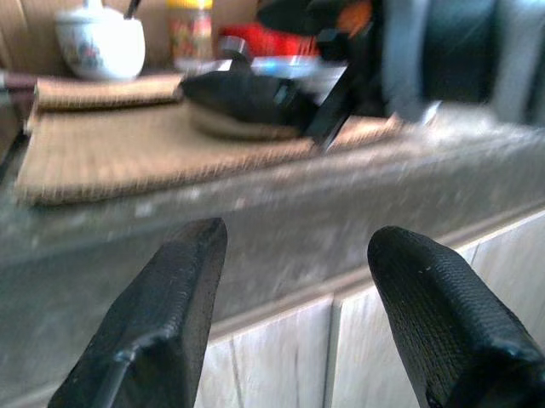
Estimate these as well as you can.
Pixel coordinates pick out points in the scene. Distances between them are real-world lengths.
Query: Distance from the spot at (470, 54) to the spot at (355, 298)?
Result: 17.8 cm.
Query: Ranking the spot at (229, 313) and the spot at (355, 298) by distance from the camera, which comes out farther?
Result: The spot at (355, 298).
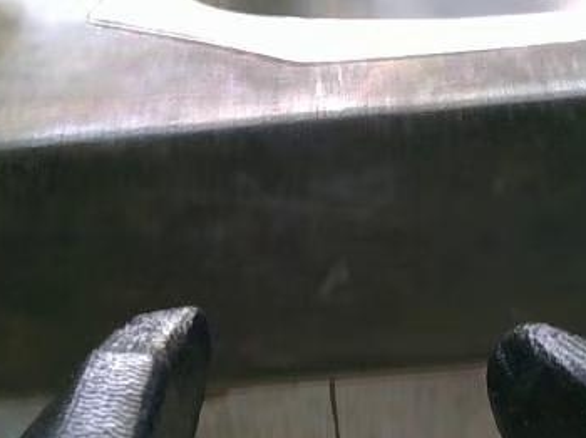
Query: Distance from the spot at (221, 132) to the spot at (447, 203)?
Result: 5.3 cm.
Query: Ranking the spot at (9, 333) and the spot at (566, 191) by distance from the camera, which comes out farther?
Result: The spot at (9, 333).
